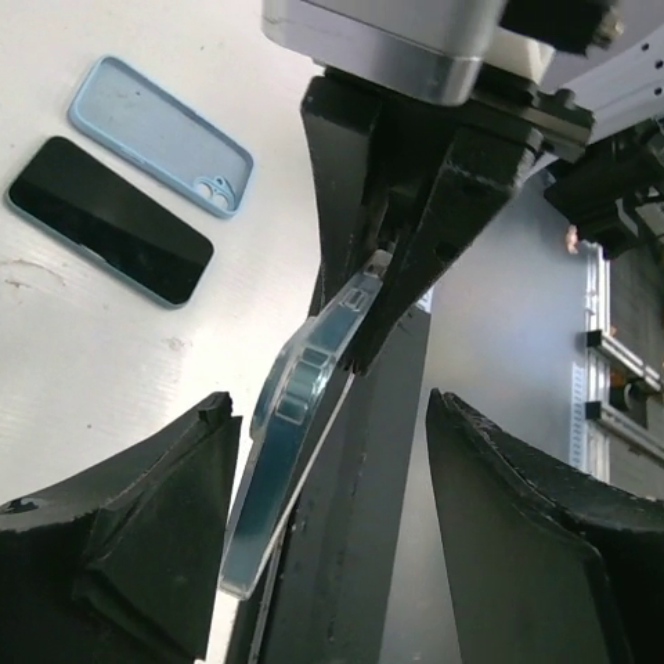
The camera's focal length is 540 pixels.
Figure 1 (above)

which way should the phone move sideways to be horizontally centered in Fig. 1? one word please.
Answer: Right
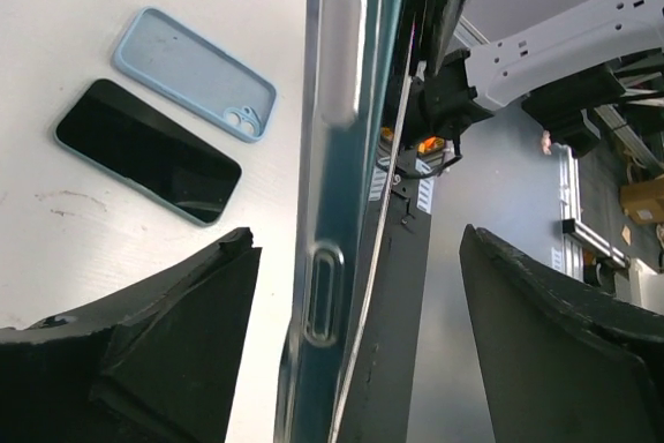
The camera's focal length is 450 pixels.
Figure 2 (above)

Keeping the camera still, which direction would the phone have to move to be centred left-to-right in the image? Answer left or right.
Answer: Right
